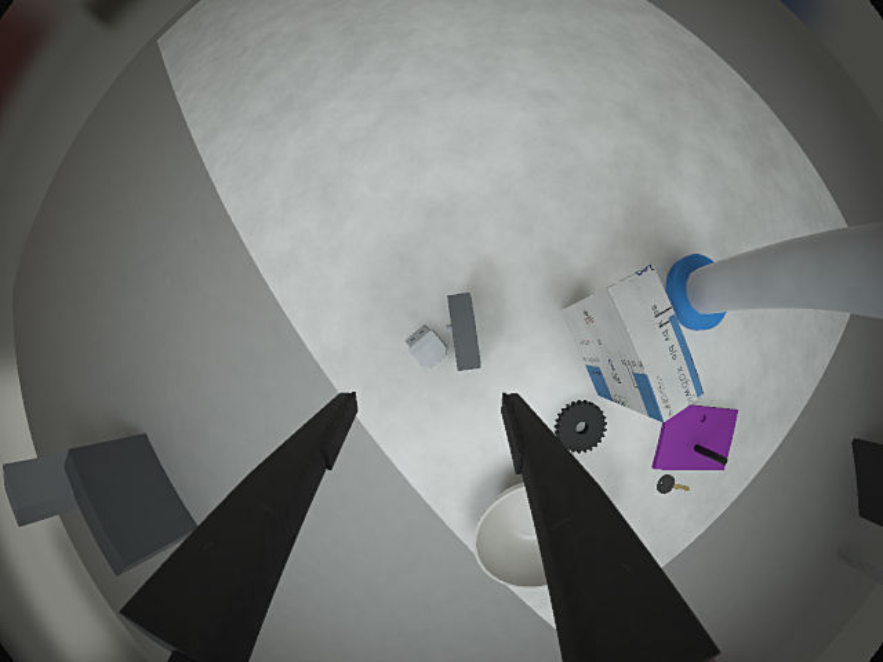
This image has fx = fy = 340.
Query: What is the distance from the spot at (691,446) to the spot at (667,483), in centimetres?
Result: 5.4 centimetres
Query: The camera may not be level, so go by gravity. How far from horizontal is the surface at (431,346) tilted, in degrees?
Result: 0°
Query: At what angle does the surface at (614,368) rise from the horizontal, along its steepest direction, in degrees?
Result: 90°
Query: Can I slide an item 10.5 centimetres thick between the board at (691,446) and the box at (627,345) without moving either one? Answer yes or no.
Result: No
